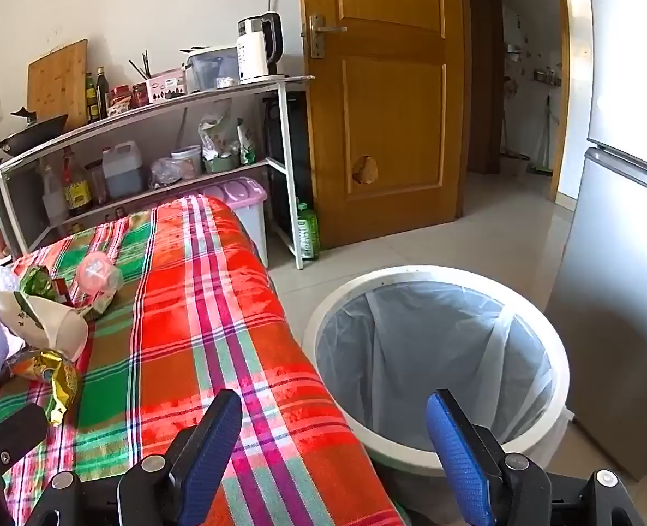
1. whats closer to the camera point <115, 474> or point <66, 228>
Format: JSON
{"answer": "point <115, 474>"}
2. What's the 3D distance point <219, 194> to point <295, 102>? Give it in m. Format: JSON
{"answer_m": 0.5}
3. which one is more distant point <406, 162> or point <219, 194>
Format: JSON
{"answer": "point <406, 162>"}
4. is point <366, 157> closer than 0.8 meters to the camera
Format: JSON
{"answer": false}
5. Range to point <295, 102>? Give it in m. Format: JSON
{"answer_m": 1.3}
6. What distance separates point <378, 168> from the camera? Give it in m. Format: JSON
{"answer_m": 1.4}
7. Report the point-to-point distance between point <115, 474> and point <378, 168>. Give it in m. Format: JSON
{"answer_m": 1.4}
